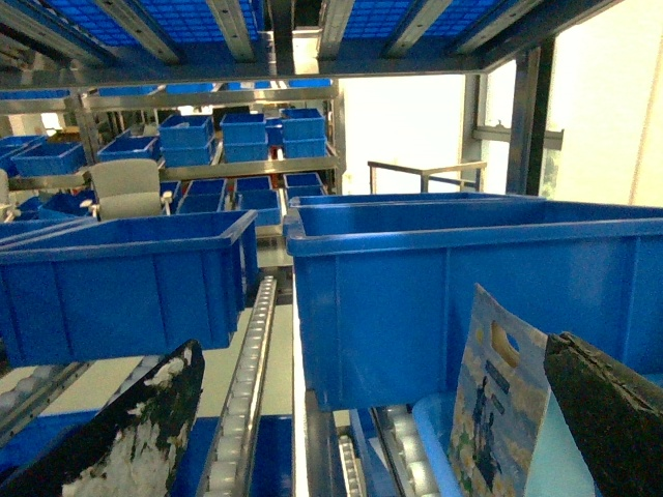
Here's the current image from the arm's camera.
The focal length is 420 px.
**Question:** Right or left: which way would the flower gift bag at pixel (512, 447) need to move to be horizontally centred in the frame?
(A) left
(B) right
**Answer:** A

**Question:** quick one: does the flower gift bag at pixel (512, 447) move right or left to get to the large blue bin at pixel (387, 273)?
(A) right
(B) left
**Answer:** B

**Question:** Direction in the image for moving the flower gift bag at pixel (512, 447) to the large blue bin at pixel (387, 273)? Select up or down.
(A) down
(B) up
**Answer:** B

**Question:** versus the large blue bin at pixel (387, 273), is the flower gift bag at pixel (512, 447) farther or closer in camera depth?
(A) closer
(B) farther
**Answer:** A

